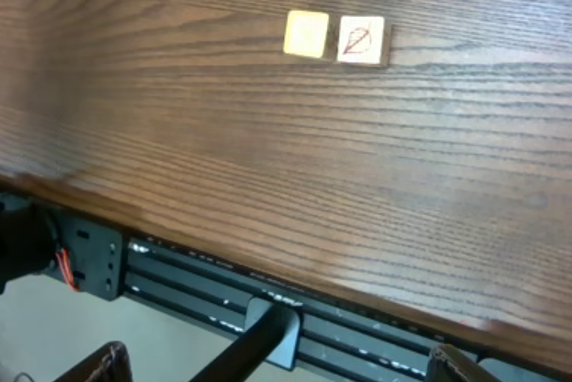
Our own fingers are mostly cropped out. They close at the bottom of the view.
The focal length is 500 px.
1. The gripper must shift which way to line up with the pale block located at (x=362, y=41), left or right?
Right.
2. how should the end effector move to reach the yellow block located at (x=308, y=23), relative to itself
2 centimetres right, 3 centimetres up, 29 centimetres forward.
3. Along the tool's pointing axis, how far past the tip is the pale block located at (x=362, y=41)?
27 centimetres.
